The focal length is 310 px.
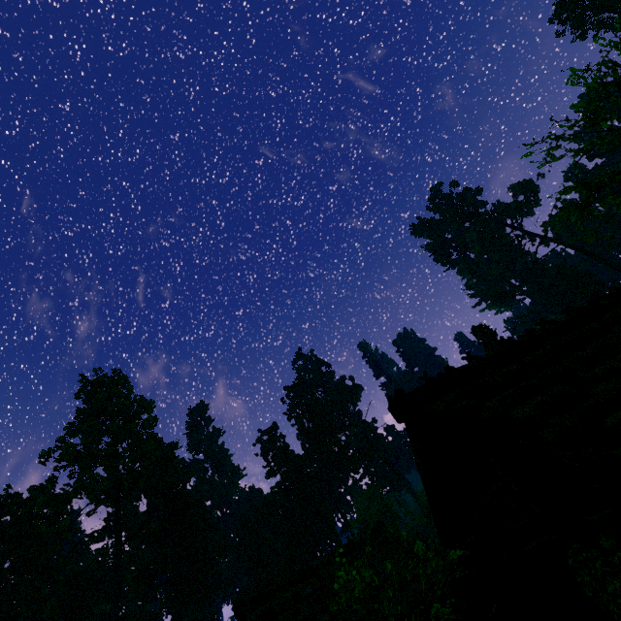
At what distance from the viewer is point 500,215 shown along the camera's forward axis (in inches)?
2763

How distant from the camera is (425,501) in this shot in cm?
4934

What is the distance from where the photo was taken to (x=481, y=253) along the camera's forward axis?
231 ft

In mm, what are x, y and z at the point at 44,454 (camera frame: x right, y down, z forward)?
(-37878, 20491, 44156)

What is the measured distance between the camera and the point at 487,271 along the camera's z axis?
7681 centimetres

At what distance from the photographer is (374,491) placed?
57.5 m

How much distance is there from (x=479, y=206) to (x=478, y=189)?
14.2 ft

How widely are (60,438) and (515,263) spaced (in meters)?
102

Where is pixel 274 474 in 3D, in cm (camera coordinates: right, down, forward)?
(-767, 3466, 6544)

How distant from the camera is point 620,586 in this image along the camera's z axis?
16.3 ft

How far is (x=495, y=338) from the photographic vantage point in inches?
1836

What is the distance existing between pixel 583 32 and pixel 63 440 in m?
114

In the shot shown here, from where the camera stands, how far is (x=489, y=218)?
72812 mm

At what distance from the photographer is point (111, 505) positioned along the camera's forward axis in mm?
50156

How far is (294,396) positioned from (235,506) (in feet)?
112

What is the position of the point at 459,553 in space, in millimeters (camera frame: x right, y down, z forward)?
(3354, 5474, 6992)
